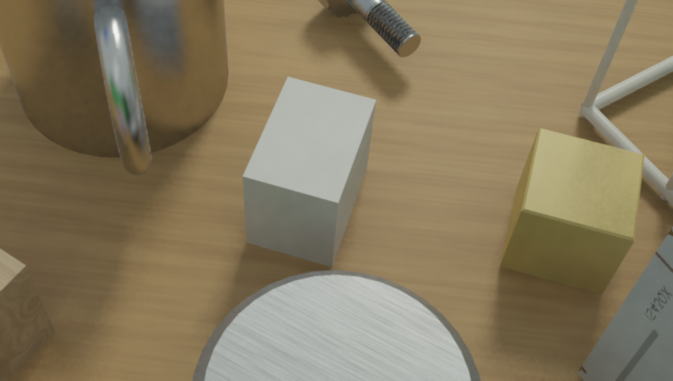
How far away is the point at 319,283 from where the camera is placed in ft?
0.913

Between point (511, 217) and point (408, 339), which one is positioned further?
point (511, 217)

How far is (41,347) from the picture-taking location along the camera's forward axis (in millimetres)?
299

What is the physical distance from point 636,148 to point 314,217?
135mm

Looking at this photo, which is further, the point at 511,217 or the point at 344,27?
the point at 344,27

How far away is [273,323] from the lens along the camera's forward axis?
270mm

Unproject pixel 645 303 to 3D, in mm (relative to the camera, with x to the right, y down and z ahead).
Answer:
(86, 31, 252)

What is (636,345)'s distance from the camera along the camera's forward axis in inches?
10.40

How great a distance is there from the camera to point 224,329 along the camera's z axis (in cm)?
26.8

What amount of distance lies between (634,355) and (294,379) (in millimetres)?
100

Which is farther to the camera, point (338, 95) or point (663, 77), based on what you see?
point (663, 77)

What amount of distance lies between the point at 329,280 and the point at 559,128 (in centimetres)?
13.6

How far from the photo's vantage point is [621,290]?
12.73 inches

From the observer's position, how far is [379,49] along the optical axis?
0.385m

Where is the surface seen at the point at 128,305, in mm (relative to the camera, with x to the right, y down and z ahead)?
(-71, 39, 309)

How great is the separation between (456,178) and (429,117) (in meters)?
0.032

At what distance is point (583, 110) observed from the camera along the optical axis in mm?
362

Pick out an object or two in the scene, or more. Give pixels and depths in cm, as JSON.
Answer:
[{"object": "bolt", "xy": [379, 22], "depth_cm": 37.0}]
